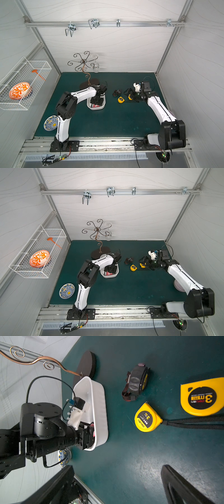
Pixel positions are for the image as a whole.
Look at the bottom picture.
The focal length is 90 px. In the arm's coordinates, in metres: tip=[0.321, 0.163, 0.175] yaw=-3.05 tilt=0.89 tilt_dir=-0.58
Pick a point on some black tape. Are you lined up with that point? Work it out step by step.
Black tape: at (137, 379)
Going straight down, the gripper lands at: (166, 445)
Offset right in the image ≈ -0.037 m
Offset up in the image ≈ 0.134 m
Image right, in the arm's axes = (cos(yaw), sin(yaw)) = (cos(-3.05), sin(-3.05)) = (-0.996, -0.091)
Image up, in the arm's axes = (-sin(yaw), cos(yaw)) = (0.091, -0.996)
Move = offset right · image right + offset up · image up = -0.037 · (-0.996, -0.091) + 0.134 · (0.091, -0.996) = (0.049, -0.130) m
Target = tip + move = (0.321, 0.163) + (0.049, -0.130) = (0.370, 0.033) m
Length of the move = √(0.049² + (-0.130)²) = 0.139 m
Lined up (within 0.02 m)? 0.139 ≥ 0.02, so no
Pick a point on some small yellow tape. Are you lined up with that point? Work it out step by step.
Small yellow tape: at (147, 417)
Going straight down, the gripper lands at: (166, 445)
Offset right in the image ≈ -0.031 m
Offset up in the image ≈ 0.059 m
Image right, in the arm's axes = (cos(yaw), sin(yaw)) = (cos(-3.05), sin(-3.05)) = (-0.996, -0.091)
Image up, in the arm's axes = (-sin(yaw), cos(yaw)) = (0.091, -0.996)
Move = offset right · image right + offset up · image up = -0.031 · (-0.996, -0.091) + 0.059 · (0.091, -0.996) = (0.036, -0.056) m
Target = tip + move = (0.321, 0.163) + (0.036, -0.056) = (0.357, 0.107) m
Length of the move = √(0.036² + (-0.056)²) = 0.067 m
Lined up (within 0.02 m)? 0.067 ≥ 0.02, so no
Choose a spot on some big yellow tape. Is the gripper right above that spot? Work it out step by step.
Big yellow tape: at (204, 396)
Going straight down, the gripper lands at: (166, 445)
Offset right in the image ≈ 0.065 m
Offset up in the image ≈ 0.087 m
Image right, in the arm's axes = (cos(yaw), sin(yaw)) = (cos(-3.05), sin(-3.05)) = (-0.996, -0.091)
Image up, in the arm's axes = (-sin(yaw), cos(yaw)) = (0.091, -0.996)
Move = offset right · image right + offset up · image up = 0.065 · (-0.996, -0.091) + 0.087 · (0.091, -0.996) = (-0.057, -0.093) m
Target = tip + move = (0.321, 0.163) + (-0.057, -0.093) = (0.264, 0.070) m
Length of the move = √((-0.057)² + (-0.093)²) = 0.109 m
Lined up (within 0.02 m)? 0.109 ≥ 0.02, so no
